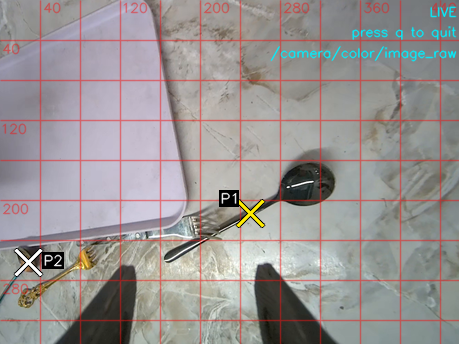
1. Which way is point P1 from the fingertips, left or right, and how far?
My estimate is 2in to the right.
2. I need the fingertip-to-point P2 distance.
The gap is 15in.
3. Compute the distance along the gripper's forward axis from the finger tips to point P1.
Looks like 5in.
